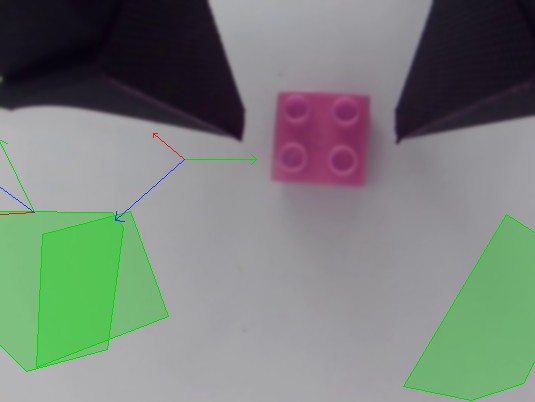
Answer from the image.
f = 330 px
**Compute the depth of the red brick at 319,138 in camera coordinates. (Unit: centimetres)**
10.3 cm

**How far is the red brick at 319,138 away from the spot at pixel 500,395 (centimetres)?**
14.5 cm

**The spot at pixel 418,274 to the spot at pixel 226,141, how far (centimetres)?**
9.4 cm

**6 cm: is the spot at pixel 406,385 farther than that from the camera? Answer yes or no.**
Yes

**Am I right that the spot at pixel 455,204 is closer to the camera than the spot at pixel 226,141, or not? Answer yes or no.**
Yes

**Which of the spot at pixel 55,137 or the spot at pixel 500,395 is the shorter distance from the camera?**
The spot at pixel 500,395

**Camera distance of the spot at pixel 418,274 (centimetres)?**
11.5 cm

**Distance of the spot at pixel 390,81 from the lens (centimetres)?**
11.6 cm

